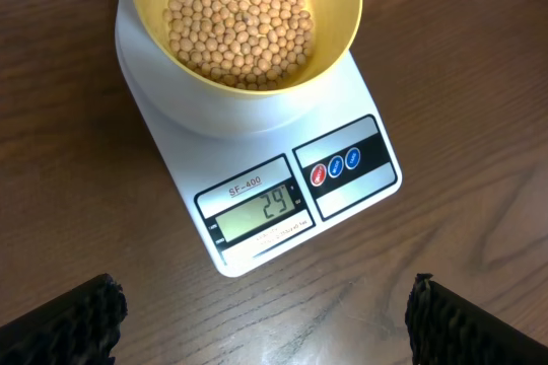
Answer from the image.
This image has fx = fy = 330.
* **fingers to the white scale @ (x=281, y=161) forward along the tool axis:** 13.8 cm
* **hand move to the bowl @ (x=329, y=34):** right 3.6 cm / up 6.5 cm / forward 14.8 cm
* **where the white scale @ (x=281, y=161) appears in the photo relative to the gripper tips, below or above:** above
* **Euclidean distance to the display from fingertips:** 13.1 cm
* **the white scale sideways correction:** right 0.8 cm
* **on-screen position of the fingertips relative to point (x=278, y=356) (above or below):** above
